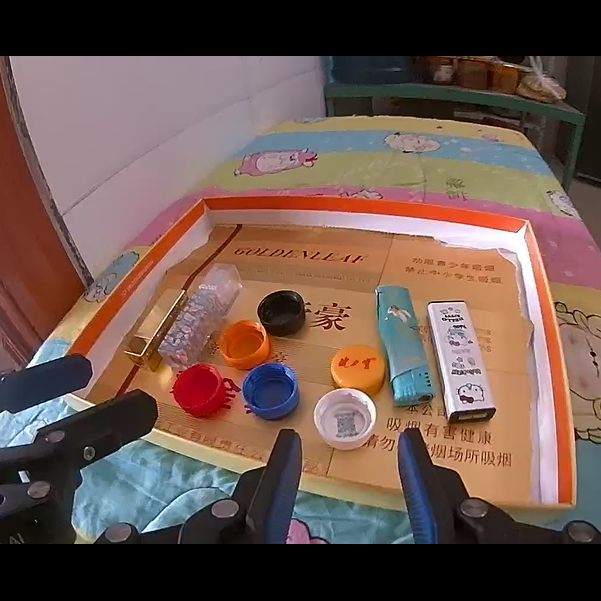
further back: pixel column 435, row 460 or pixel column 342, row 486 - Pixel column 435, row 460
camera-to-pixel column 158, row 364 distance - 23.3 cm
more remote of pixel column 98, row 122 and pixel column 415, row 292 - Pixel column 98, row 122
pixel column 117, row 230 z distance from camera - 38.1 cm
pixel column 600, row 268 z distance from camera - 24.5 cm
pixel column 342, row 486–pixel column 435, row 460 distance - 5.4 cm
